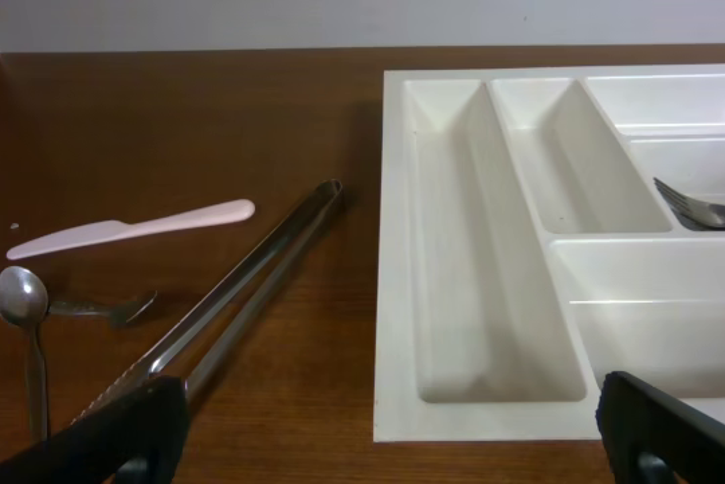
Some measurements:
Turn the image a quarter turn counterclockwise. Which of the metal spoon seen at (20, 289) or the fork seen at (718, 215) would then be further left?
The fork.
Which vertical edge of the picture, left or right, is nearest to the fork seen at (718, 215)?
Right.
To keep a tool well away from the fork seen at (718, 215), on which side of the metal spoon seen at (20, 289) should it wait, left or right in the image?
Left.
